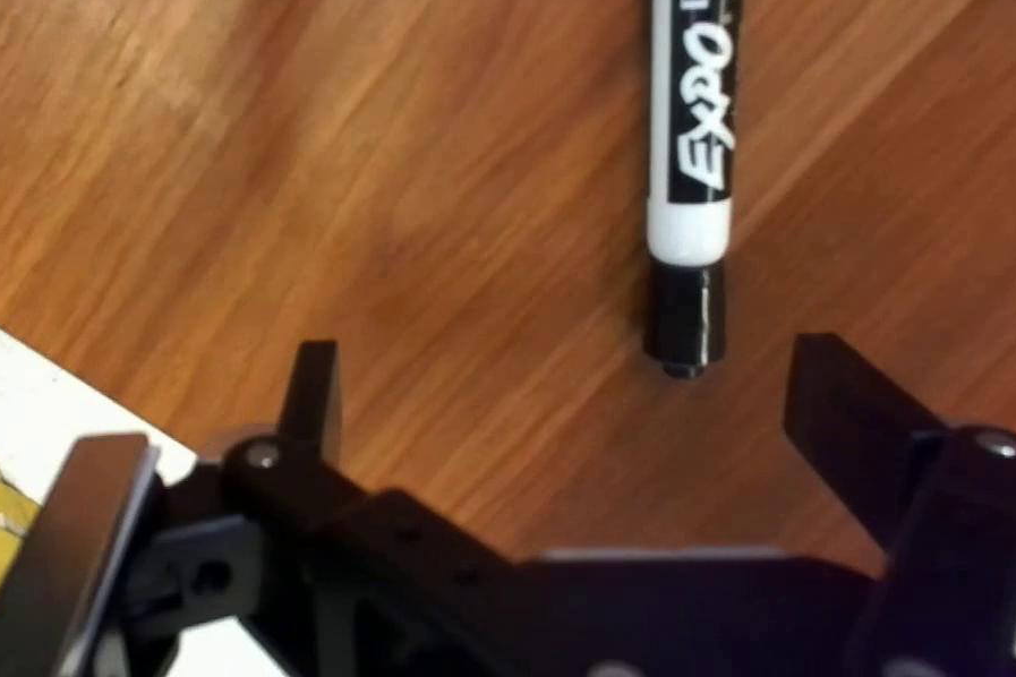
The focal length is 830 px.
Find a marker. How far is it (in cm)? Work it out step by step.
Location: (691, 122)
Opposite edges: (648, 117), (732, 120)
Apparent span = √((732 - 648)² + (120 - 117)²) = 84 px
Actual span ≈ 1.7 cm
Distance = focal length × actual span / apparent span = 830 × 1.7 / 84 = 16.8 cm
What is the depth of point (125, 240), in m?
0.203
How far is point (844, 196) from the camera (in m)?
0.191
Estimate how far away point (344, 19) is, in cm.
18.3
